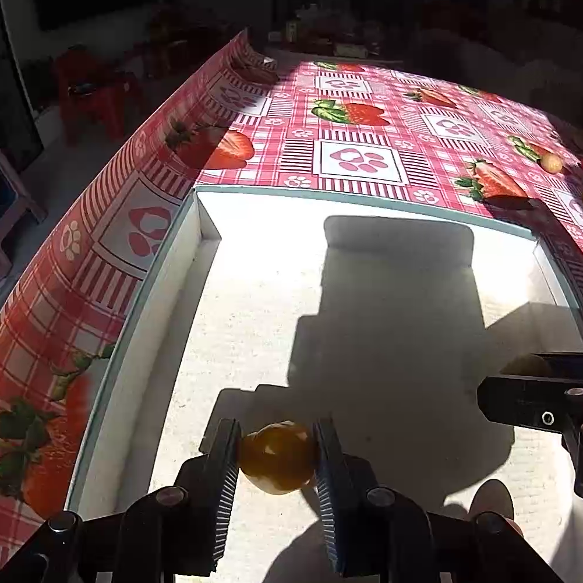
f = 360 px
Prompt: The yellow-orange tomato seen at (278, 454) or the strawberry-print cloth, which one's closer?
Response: yellow-orange tomato

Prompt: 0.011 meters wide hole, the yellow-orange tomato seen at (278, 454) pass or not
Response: No.

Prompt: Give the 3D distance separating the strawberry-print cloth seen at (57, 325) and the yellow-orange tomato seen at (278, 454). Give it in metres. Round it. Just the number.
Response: 0.11

